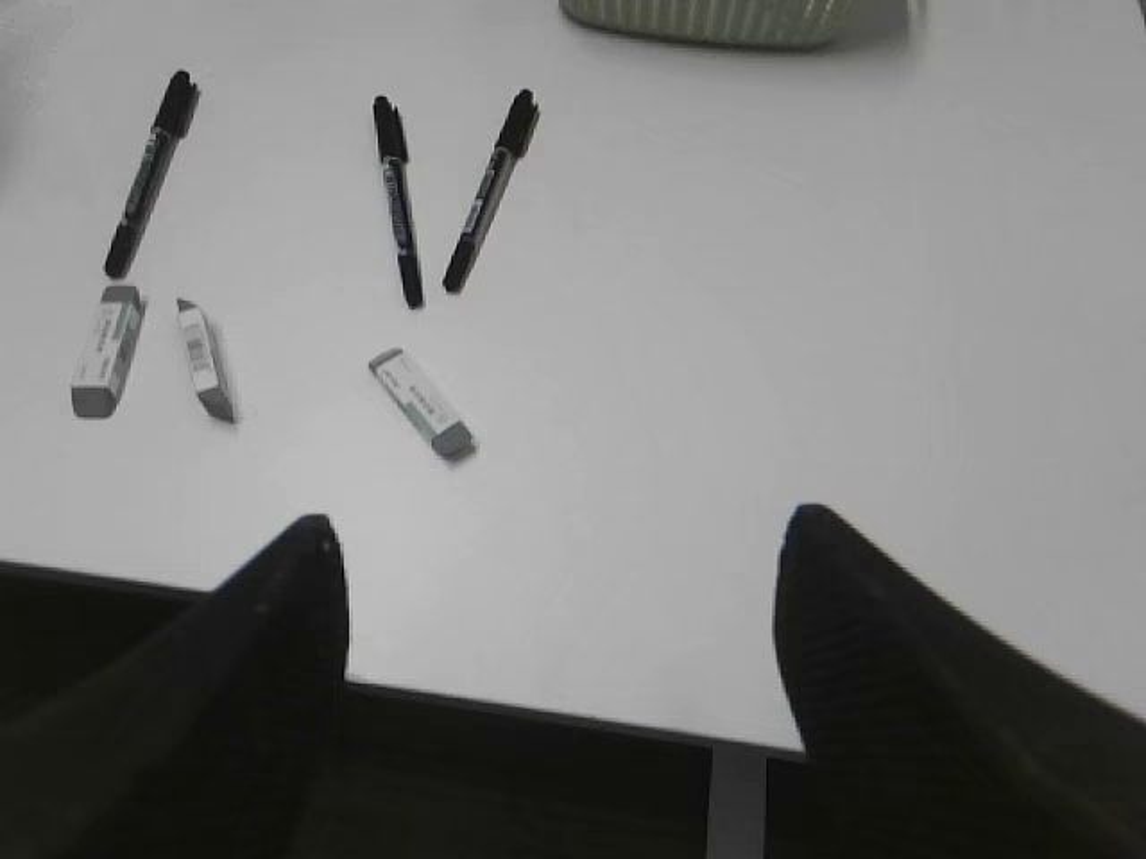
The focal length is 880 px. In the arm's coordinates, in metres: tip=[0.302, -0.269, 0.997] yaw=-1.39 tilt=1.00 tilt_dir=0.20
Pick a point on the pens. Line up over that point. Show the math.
Pens: at (394, 197)
Where the gripper would land: (578, 811)
Gap right in the image ~ -0.083 m
Gap up in the image ~ 0.273 m
Image right, in the arm's axes = (cos(yaw), sin(yaw)) = (cos(-1.39), sin(-1.39)) = (0.180, -0.984)
Image up, in the arm's axes = (-sin(yaw), cos(yaw)) = (0.984, 0.180)
Move = gap right * image right + gap up * image up = -0.083 * (0.180, -0.984) + 0.273 * (0.984, 0.180) = (0.254, 0.131) m
New position = tip + move = (0.302, -0.269) + (0.254, 0.131) = (0.556, -0.138) m
Length of the move = sqrt(0.254**2 + 0.131**2) = 0.286 m
Already lined up (within 0.02 m)? 0.286 >= 0.02, so no
